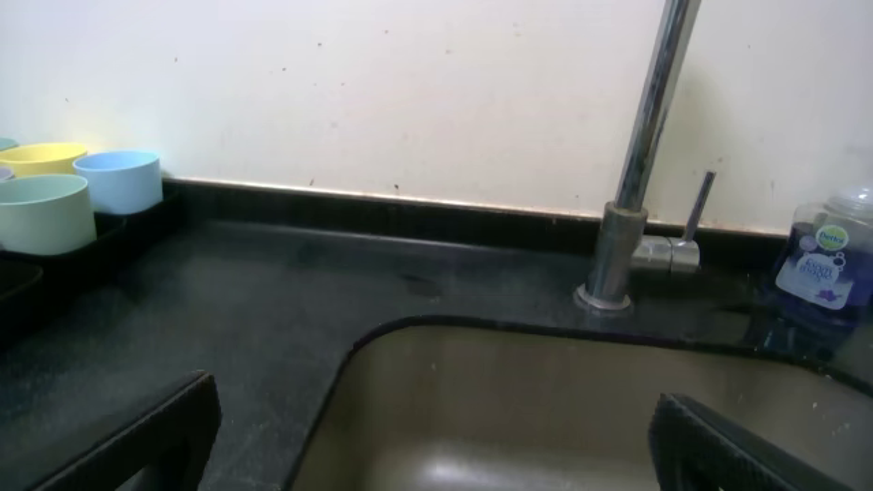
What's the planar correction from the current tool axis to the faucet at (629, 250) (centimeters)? 17.2 right / 12.0 down
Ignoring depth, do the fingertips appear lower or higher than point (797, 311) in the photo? lower
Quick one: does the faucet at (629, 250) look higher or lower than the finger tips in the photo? higher
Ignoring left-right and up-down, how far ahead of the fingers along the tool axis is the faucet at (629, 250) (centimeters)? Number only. 28.8
